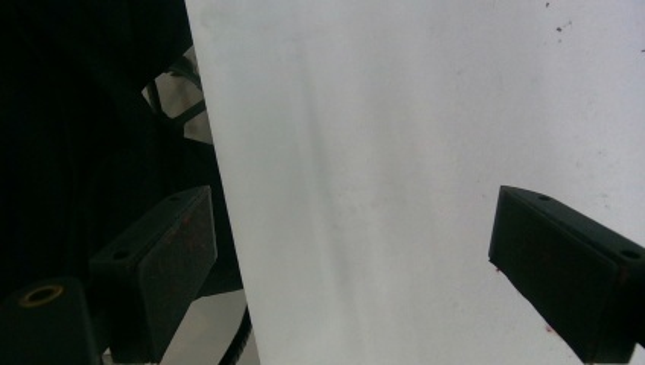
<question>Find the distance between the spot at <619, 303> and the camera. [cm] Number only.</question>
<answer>6.1</answer>
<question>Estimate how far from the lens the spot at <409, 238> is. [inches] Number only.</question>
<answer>7.2</answer>
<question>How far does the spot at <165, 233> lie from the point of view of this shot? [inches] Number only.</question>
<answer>2.8</answer>
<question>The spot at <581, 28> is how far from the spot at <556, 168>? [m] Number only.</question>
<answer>0.069</answer>
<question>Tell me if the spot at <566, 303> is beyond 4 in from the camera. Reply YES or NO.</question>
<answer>NO</answer>
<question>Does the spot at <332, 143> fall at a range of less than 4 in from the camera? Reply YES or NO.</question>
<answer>NO</answer>
